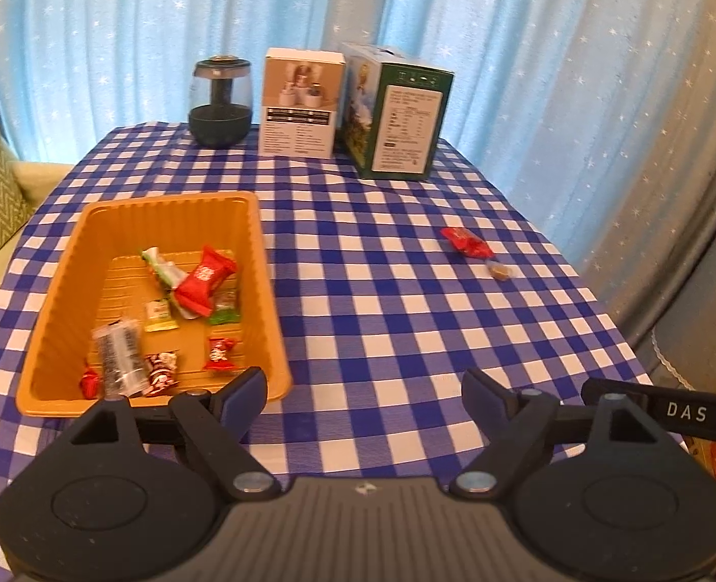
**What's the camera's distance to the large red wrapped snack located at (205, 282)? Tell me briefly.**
Estimated at 0.344 m.

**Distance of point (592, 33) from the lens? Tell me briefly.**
Close to 0.638 m.

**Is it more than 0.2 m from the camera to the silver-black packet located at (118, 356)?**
yes

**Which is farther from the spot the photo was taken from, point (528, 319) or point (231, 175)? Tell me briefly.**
Point (231, 175) is the more distant one.

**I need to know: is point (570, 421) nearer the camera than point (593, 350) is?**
yes

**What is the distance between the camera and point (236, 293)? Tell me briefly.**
Approximately 0.387 m.

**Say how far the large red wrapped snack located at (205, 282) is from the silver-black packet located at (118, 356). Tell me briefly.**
roughly 0.110 m

